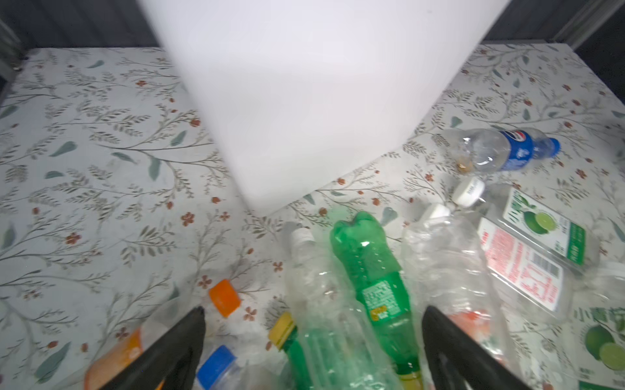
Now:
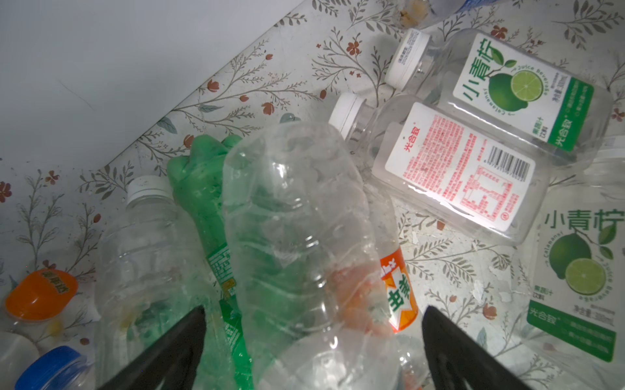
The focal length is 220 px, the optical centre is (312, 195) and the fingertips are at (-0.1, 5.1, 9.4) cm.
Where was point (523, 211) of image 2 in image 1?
[561, 299]
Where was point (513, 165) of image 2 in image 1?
[549, 267]
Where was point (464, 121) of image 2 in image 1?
[512, 234]
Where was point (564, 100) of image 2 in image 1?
[569, 234]
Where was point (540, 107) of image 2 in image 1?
[556, 235]
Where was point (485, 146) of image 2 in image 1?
[529, 252]
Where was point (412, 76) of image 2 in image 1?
[474, 201]
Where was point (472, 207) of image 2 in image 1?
[528, 289]
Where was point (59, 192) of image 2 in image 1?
[227, 227]
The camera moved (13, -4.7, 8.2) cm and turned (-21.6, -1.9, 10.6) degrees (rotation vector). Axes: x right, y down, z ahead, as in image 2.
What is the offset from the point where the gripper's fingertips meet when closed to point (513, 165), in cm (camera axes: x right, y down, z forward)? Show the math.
Match in image 1: (549, 267)
Lens distortion: small
Without the rotation = (549, 267) rotated by (21.6, 1.9, -10.6) degrees = (564, 137)
Parallax in x = 564 - 513 = 51 px
Pixels from centre = 564 - 312 = 252 px
Depth = (focal length · move right - pixels from centre · move ahead) / parallax = (220 · 13 - 252 · 8.2) / 51 = (2860 - 2066.4) / 51 = 793.6 / 51 = 15.6 cm
Right of the camera = (x - centre x) · depth / focal length = (513 - 312) · 15.6 / 220 = 14.3 cm
Down from the camera = (y - centre y) · depth / focal length = (165 - 195) · 15.6 / 220 = -2.1 cm
Offset = (right, down, depth) - fingertips = (14.3, -2.1, 15.6) - (-0.1, 5.1, 9.4) = (14.4, -7.2, 6.2) cm
If I closed now, would that point be between the fingertips? no
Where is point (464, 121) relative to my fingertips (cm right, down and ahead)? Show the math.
Match in image 1: (512, 234)
Lens distortion: small
Without the rotation = (512, 234) rotated by (21.6, 1.9, -10.6) degrees = (530, 109)
Parallax in x = 530 - 464 = 66 px
Pixels from centre = 530 - 312 = 218 px
Depth = (focal length · move right - pixels from centre · move ahead) / parallax = (220 · 13 - 218 · 8.2) / 66 = (2860 - 1787.6) / 66 = 1072.4 / 66 = 16.2 cm
Right of the camera ≈ 11.2 cm
Down from the camera ≈ -5.1 cm
Offset = (right, down, depth) - fingertips = (11.2, -5.1, 16.2) - (-0.1, 5.1, 9.4) = (11.3, -10.2, 6.8) cm
If I closed now, would that point be between the fingertips? no
